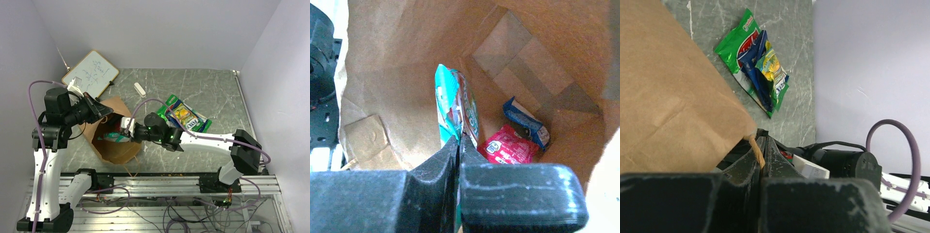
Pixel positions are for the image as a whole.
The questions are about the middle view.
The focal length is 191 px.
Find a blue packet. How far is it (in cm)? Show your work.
Location: (526, 121)
Edge pixels: (505, 102), (548, 143)
Size in pixels = sqrt((548 - 505)^2 + (143 - 102)^2) = 59 px
True size: about 11.1 cm
Distance from the camera = focal length * true size / size in pixels = 191 * 11.1 / 59 = 35.9 cm
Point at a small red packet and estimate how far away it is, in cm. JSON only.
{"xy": [510, 146], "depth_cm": 33.6}
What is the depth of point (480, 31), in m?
0.358
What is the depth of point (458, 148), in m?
0.117
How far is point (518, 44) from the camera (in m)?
0.361
